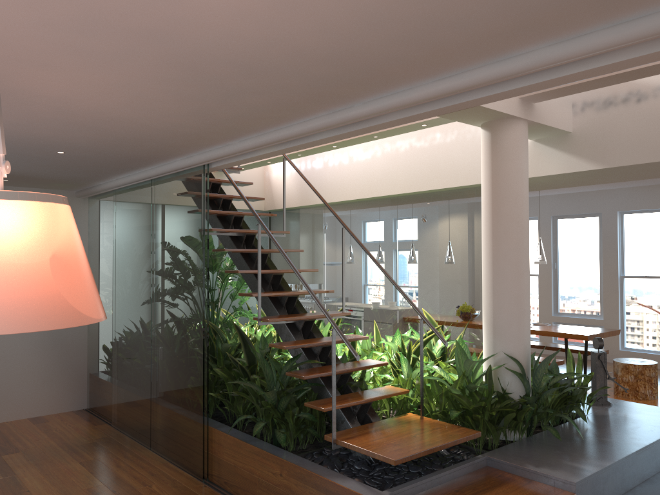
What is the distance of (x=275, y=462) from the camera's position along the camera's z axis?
11.6 feet

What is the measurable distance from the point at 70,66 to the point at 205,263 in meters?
2.12

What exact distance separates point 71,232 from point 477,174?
448 centimetres

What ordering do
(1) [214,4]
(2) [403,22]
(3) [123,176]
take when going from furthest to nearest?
(3) [123,176]
(2) [403,22]
(1) [214,4]

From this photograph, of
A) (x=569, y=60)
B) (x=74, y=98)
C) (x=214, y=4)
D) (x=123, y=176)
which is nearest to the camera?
(x=214, y=4)

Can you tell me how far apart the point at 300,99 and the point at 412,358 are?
2.56 m

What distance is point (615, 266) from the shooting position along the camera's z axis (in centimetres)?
880

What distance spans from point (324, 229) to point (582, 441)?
12.8ft

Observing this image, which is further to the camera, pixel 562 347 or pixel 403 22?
pixel 562 347

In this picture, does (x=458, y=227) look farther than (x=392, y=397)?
Yes

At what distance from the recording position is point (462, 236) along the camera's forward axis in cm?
540

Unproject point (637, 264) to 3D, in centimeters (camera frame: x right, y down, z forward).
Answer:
(467, 26, 866)

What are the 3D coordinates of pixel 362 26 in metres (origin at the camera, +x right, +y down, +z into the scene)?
(0.11, -0.72, 1.86)

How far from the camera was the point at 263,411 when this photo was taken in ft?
12.6

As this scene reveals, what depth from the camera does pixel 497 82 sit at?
2348 mm

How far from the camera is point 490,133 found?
159 inches

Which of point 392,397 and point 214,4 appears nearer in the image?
point 214,4

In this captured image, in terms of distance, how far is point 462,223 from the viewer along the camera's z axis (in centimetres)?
541

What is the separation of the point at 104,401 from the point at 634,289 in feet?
24.7

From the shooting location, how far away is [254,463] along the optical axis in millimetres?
3717

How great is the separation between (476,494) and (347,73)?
231 centimetres

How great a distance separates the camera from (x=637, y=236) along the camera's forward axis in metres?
8.67

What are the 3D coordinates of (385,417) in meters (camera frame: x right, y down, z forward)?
(0.44, 1.35, 4.54)
